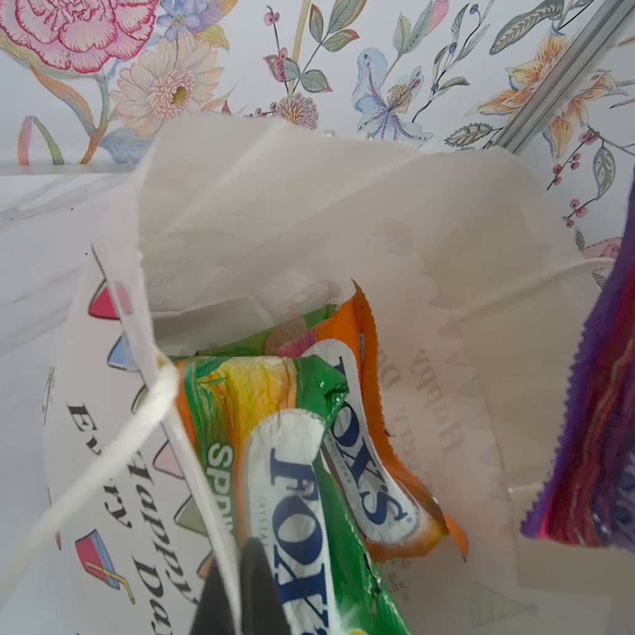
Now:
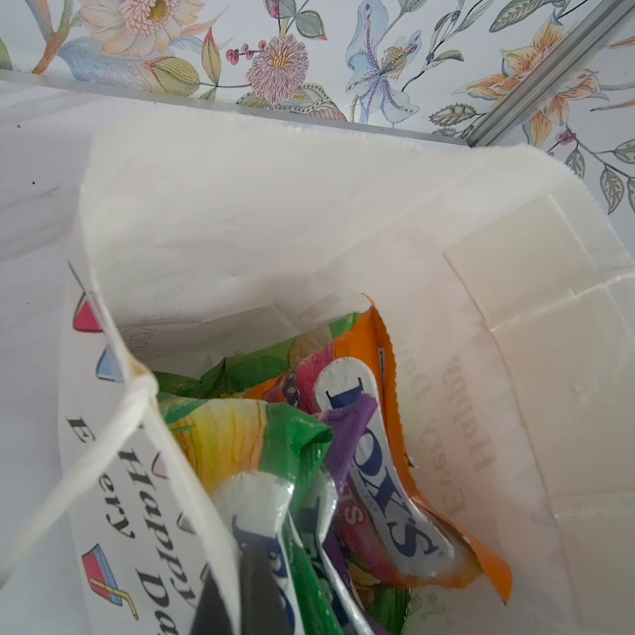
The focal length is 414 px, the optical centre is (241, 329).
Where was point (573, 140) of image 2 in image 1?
[597, 138]
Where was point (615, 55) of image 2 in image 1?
[625, 52]
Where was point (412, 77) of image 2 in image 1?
[420, 108]
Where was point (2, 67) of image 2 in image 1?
[56, 163]
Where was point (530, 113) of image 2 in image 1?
[548, 120]
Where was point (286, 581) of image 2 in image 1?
moved
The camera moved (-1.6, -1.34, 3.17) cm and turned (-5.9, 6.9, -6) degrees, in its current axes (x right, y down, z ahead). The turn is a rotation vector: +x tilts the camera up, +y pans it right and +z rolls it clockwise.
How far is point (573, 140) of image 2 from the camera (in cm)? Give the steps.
In image 1: (597, 138)
Lens distortion: small, but non-square pixels can throw off triangulation
Depth by eye ≈ 67.9 cm
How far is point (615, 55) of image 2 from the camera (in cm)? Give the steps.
In image 1: (625, 52)
Lens distortion: small, but non-square pixels can throw off triangulation
Depth by eye ≈ 62.3 cm
